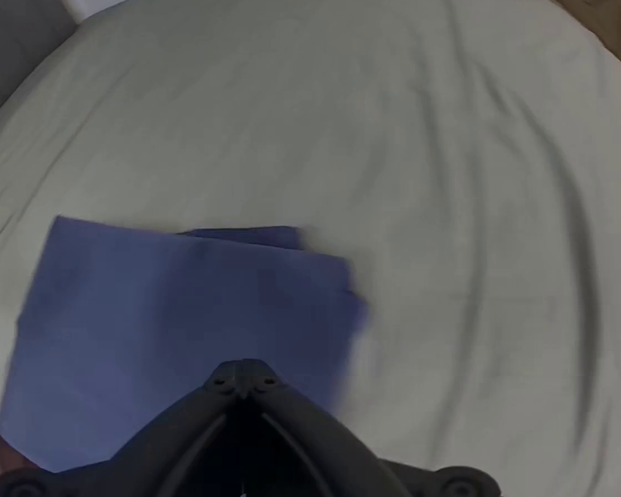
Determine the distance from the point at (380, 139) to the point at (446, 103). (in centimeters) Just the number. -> 8.9
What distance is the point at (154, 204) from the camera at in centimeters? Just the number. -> 25.2
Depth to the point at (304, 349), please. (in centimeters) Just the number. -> 15.9
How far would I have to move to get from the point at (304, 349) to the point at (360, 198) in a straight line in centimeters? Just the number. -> 12.2
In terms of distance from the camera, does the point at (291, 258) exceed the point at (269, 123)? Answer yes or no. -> No.
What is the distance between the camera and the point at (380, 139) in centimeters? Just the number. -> 26.1
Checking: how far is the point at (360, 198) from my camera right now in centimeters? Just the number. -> 23.4
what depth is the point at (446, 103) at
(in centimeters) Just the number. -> 27.6
